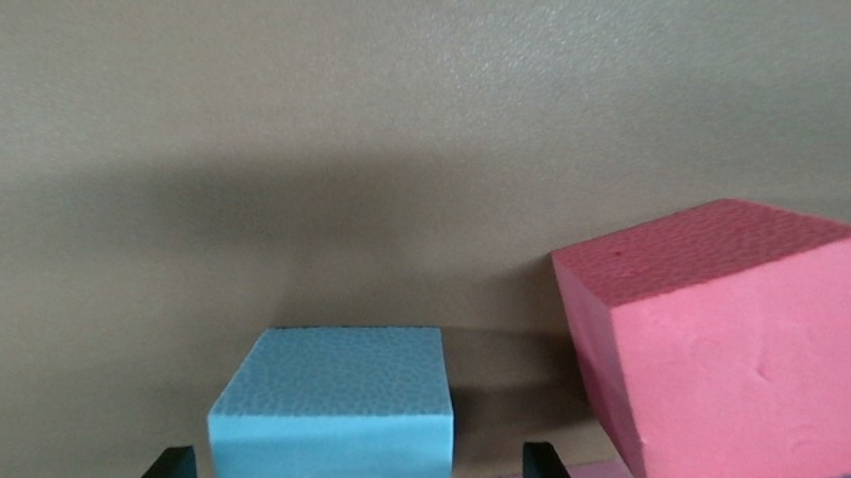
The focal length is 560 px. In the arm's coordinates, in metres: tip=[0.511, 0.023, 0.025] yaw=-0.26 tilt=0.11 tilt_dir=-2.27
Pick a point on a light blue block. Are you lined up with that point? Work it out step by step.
Light blue block: at (331, 464)
Where the gripper would land: (360, 454)
Offset right in the picture ≈ -0.004 m
Offset up in the picture ≈ 0.016 m
Picture right, in the arm's axes = (cos(yaw), sin(yaw)) = (cos(-0.26), sin(-0.26)) = (0.966, -0.257)
Picture up, in the arm's axes = (-sin(yaw), cos(yaw)) = (0.257, 0.966)
Move = offset right × picture right + offset up × picture up = -0.004 × (0.966, -0.257) + 0.016 × (0.257, 0.966) = (0.000, 0.016) m
Target = tip + move = (0.511, 0.023) + (0.000, 0.016) = (0.511, 0.039) m
Length of the move = √(0.000² + 0.016²) = 0.016 m
Lined up (within 0.02 m)? 0.016 < 0.02, so yes
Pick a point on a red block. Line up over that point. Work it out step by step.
Red block: at (707, 351)
Where the gripper would land: (360, 454)
Offset right in the picture ≈ 0.083 m
Offset up in the picture ≈ 0.044 m
Picture right, in the arm's axes = (cos(yaw), sin(yaw)) = (cos(-0.26), sin(-0.26)) = (0.966, -0.257)
Picture up, in the arm's axes = (-sin(yaw), cos(yaw)) = (0.257, 0.966)
Move = offset right × picture right + offset up × picture up = 0.083 × (0.966, -0.257) + 0.044 × (0.257, 0.966) = (0.091, 0.021) m
Target = tip + move = (0.511, 0.023) + (0.091, 0.021) = (0.602, 0.044) m
Length of the move = √(0.091² + 0.021²) = 0.093 m
Lined up before the move (within 0.02 m)? 0.093 ≥ 0.02, so no
